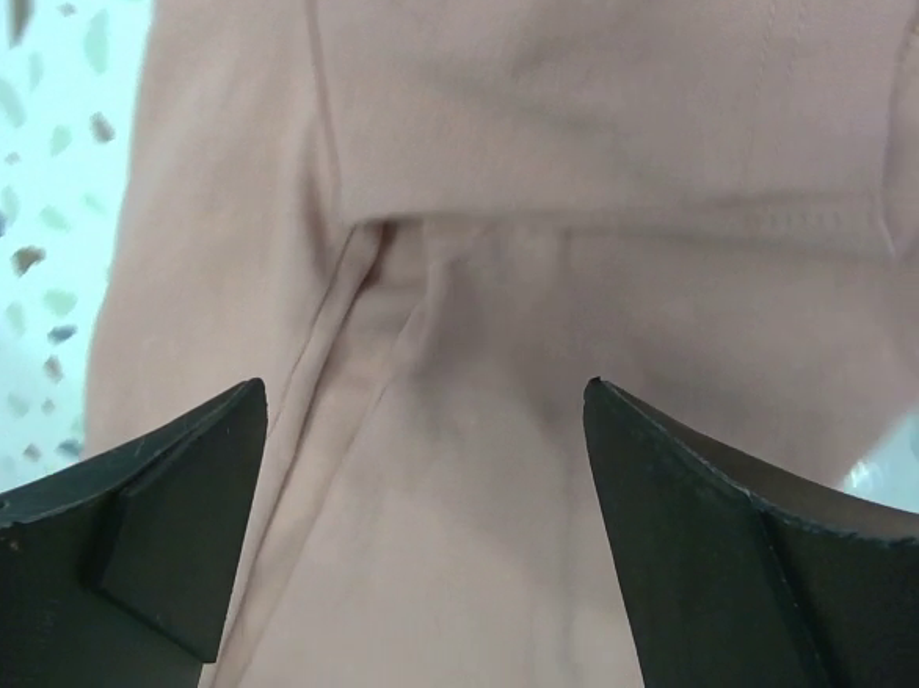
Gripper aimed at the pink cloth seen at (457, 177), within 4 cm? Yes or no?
yes
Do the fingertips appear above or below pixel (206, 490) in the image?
Above.
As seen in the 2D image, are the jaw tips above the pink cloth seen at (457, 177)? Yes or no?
No.
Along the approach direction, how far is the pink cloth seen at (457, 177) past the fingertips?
63 mm.
